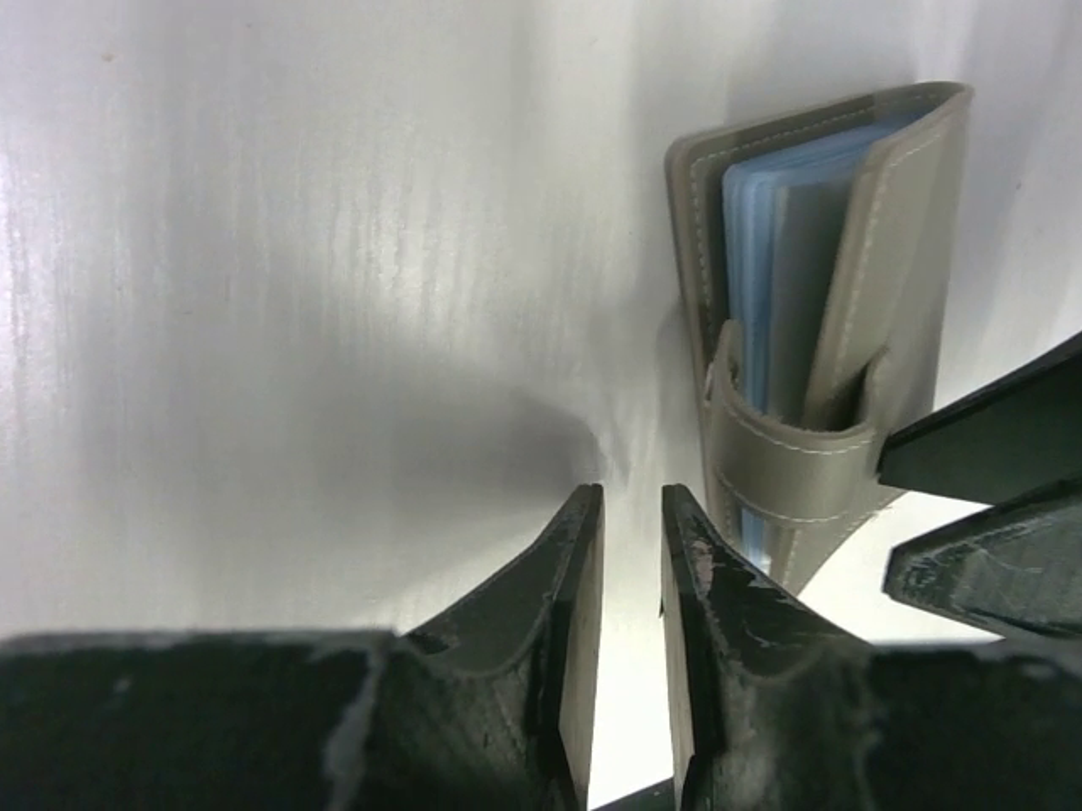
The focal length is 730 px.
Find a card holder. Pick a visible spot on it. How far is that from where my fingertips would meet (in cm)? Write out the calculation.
Where the fingertips would meet: at (630, 499), depth ≈ 14.9 cm
Card holder: at (790, 473), depth ≈ 13.2 cm
Forward = object depth - fingertip depth = 13.2 - 14.9 = -1.7 cm
Right of the fingertips ≈ 2.9 cm
Down from the fingertips ≈ -0.7 cm
Total distance = √(forward² + right² + down²) = √((-1.7)² + 2.9² + (-0.7)²) = 3.4 cm
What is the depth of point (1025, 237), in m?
0.221
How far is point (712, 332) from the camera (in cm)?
15.7
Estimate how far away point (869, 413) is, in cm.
13.7
